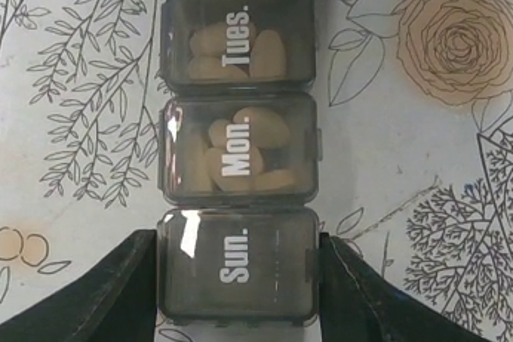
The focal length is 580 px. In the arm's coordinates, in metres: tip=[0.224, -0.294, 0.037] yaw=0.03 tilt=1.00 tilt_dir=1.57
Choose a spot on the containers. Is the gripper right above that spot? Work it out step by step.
Containers: at (239, 157)
Spot straight below the gripper: (239, 247)
Offset right in the image ≈ 0.000 m
Offset up in the image ≈ 0.021 m
Image right, in the arm's axes = (cos(yaw), sin(yaw)) = (cos(0.03), sin(0.03)) = (1.000, 0.030)
Image up, in the arm's axes = (-sin(yaw), cos(yaw)) = (-0.030, 1.000)
Move = offset right · image right + offset up · image up = 0.000 · (1.000, 0.030) + 0.021 · (-0.030, 1.000) = (-0.001, 0.021) m
New position = tip + move = (0.224, -0.294) + (-0.001, 0.021) = (0.223, -0.273) m
Distance to move = √((-0.001)² + 0.021²) = 0.021 m
Lined up (within 0.02 m)? 0.021 ≥ 0.02, so no
